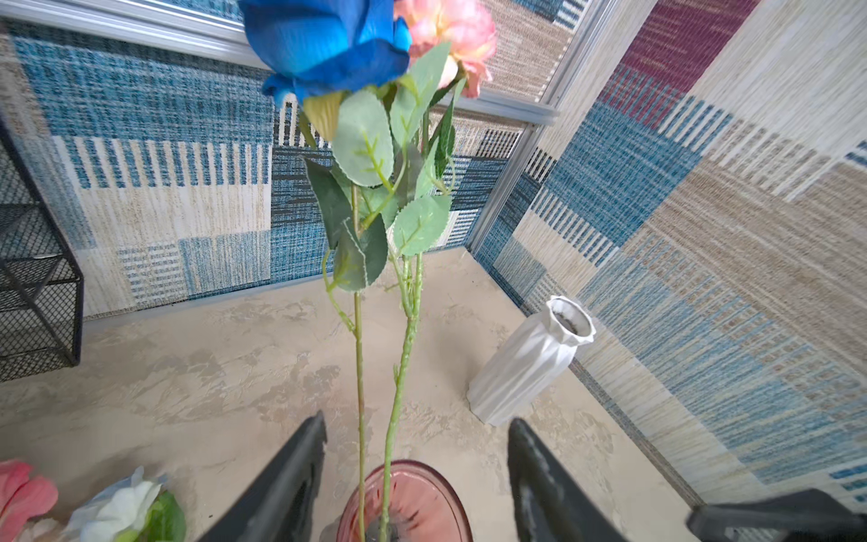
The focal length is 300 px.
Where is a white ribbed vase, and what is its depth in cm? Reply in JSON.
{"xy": [530, 362], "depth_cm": 42.0}
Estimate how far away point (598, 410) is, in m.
0.630
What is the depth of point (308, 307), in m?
0.567
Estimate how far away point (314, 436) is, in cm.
8.5
